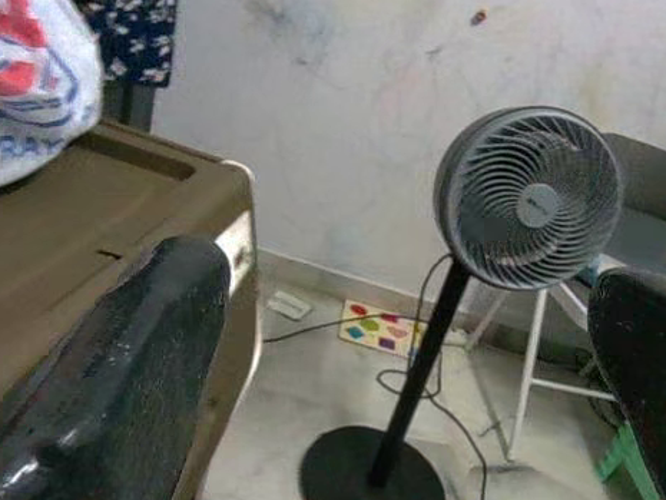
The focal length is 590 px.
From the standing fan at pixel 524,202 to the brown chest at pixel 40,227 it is 62 cm.
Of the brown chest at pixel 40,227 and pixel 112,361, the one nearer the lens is pixel 112,361.
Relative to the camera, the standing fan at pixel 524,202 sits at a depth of 79 cm.
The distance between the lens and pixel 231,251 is 47 cm.
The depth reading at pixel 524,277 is 83 cm.
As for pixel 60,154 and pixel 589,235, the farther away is pixel 589,235.
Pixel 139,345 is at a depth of 7 cm.
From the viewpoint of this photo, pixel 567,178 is 81 cm away.
